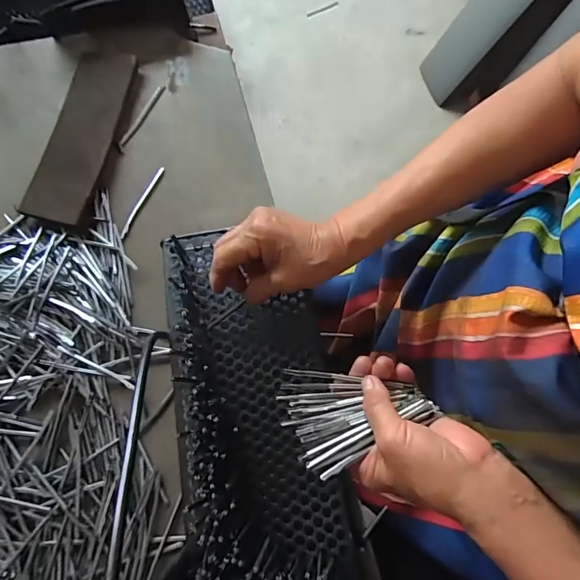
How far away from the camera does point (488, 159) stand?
0.334 meters

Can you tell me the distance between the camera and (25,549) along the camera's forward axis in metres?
0.434

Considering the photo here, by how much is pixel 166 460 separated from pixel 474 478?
0.325 meters

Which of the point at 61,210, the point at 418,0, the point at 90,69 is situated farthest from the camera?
the point at 418,0

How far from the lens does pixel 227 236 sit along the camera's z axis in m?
0.376

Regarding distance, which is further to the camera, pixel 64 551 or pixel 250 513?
pixel 64 551

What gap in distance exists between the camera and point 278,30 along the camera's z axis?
1266 millimetres

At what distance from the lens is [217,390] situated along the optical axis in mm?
407

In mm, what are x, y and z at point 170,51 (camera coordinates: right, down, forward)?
(-176, -351, 623)

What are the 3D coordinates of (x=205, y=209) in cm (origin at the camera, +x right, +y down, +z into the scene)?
(-10.8, -10.2, 53.7)

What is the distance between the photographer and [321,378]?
35.6cm

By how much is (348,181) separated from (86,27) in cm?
70.9

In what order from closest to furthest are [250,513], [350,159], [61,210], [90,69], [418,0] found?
[250,513] → [61,210] → [90,69] → [350,159] → [418,0]

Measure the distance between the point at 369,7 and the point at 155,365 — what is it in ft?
4.230

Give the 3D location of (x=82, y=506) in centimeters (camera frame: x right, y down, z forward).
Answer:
(-21.8, 22.7, 44.4)

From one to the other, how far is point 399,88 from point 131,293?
1033mm

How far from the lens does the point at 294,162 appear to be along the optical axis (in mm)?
1141

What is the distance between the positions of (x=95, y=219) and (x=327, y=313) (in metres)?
0.310

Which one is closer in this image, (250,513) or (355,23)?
(250,513)

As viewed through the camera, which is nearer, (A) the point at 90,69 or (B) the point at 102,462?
(B) the point at 102,462

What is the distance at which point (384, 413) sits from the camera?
12.21 inches

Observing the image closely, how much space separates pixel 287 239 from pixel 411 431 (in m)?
0.176

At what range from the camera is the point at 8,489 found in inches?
17.57
